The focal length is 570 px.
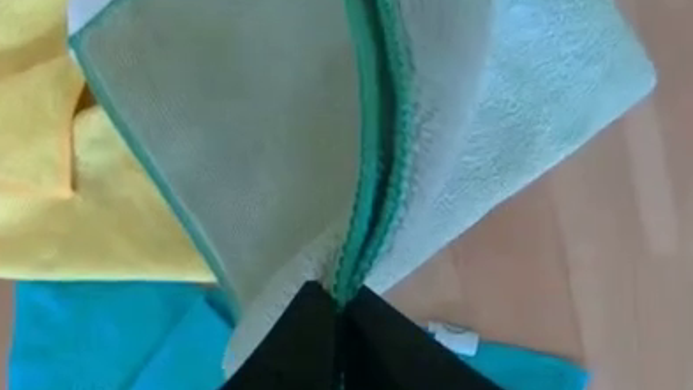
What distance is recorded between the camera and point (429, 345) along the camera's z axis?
8.2cm

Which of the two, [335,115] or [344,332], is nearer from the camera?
[344,332]

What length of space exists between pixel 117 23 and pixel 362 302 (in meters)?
0.23

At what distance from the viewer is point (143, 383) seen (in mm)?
289

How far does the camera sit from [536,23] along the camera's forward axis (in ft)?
0.79

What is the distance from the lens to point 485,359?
0.891 ft

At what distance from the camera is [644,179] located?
10.30 inches

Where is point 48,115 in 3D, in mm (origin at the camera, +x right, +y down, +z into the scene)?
(-150, -40, 275)

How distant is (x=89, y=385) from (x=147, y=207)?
0.10m

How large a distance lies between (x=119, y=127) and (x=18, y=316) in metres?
0.13

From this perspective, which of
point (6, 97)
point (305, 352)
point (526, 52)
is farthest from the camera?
point (6, 97)

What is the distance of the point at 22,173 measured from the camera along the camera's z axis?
0.28 metres

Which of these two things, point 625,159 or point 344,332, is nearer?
point 344,332

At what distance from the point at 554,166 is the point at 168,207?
0.608ft

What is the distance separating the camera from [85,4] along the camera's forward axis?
27.4 cm

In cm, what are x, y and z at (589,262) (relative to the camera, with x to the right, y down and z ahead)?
(10.8, 3.0, 26.6)

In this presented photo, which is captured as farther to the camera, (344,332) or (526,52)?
(526,52)

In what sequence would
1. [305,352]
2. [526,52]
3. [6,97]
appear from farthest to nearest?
[6,97], [526,52], [305,352]

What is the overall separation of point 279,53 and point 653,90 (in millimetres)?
164

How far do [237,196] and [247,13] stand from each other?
8.8 cm

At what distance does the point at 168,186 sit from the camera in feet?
0.89

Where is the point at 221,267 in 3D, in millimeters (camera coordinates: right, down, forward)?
(-62, 36, 276)

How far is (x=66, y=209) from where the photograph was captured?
0.29 meters
